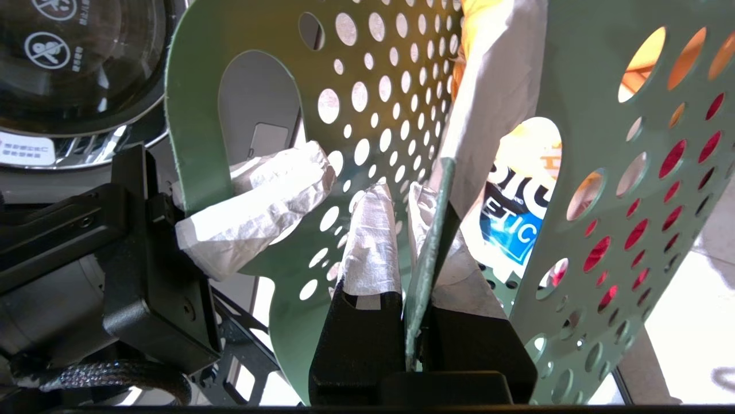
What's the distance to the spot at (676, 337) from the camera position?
58.2cm from the camera.
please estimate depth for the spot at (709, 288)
Roughly 56.1cm.
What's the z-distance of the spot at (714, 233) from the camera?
It's roughly 56.0cm from the lens.
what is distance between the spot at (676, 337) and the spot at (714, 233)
Straight line: 17.3cm.
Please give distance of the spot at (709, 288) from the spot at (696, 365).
Approximately 12.2cm.
